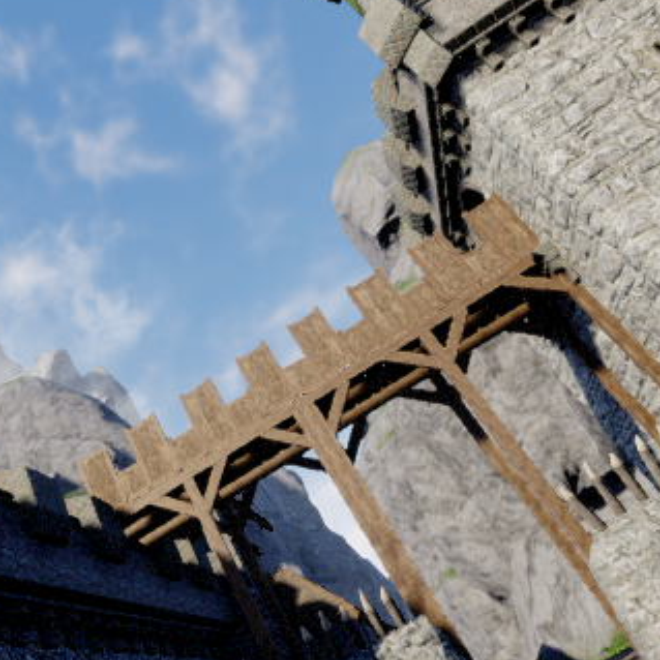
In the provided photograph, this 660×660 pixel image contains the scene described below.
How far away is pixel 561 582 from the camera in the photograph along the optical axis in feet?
145

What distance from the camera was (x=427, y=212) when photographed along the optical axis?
84.6 ft

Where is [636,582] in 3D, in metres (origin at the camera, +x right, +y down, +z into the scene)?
(6.48, 5.55, 14.74)

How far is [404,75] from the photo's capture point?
68.0 ft

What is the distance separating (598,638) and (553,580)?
5.54 m

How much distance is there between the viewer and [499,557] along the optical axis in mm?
51838

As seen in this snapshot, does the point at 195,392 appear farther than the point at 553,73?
Yes

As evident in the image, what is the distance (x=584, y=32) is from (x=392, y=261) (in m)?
58.1

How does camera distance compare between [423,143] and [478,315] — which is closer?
[478,315]

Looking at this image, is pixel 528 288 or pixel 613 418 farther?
pixel 613 418

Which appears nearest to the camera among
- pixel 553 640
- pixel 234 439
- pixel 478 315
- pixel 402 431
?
pixel 234 439

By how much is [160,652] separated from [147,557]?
10.5 feet

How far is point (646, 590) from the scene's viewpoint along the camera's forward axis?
14.6 meters

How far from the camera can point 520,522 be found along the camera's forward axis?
48.5 meters

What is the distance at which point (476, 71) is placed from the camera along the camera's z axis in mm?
19045

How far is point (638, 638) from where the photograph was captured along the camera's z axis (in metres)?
14.6

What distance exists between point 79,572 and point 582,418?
35.9m

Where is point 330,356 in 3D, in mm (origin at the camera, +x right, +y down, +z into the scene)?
(-119, 912, 19577)

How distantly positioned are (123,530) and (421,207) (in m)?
15.8

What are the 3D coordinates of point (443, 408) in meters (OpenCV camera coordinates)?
(8.43, 6.46, 52.59)

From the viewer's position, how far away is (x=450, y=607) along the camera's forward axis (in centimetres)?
6306

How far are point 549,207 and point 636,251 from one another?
2.99 metres

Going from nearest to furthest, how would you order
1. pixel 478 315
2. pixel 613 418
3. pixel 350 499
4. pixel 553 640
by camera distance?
pixel 350 499 < pixel 478 315 < pixel 613 418 < pixel 553 640
